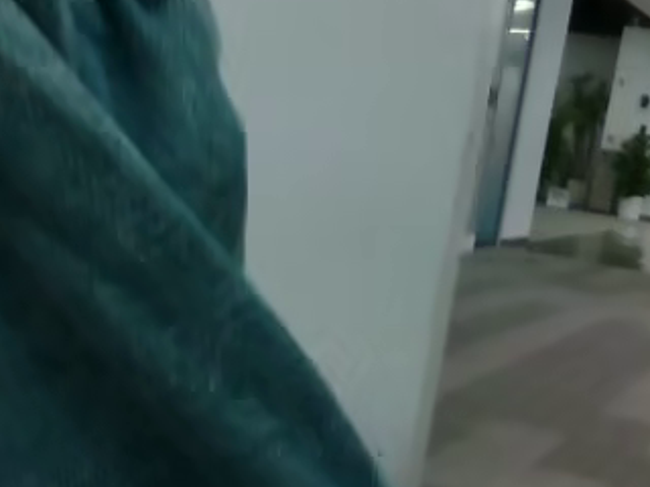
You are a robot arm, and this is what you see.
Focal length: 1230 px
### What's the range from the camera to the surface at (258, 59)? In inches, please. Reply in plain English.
The z-distance from the camera to the surface at (258, 59) is 26.6 inches.

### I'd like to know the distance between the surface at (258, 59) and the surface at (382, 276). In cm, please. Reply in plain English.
Taking depth into account, the surface at (258, 59) and the surface at (382, 276) are 13.6 centimetres apart.

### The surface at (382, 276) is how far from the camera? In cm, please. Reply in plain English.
The surface at (382, 276) has a depth from the camera of 65.8 centimetres.

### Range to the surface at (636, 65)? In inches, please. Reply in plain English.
From the lens, the surface at (636, 65) is about 208.4 inches away.

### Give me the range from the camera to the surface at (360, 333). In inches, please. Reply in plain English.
From where the picture was taken, the surface at (360, 333) is about 26.1 inches away.

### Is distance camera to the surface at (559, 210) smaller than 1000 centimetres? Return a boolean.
True

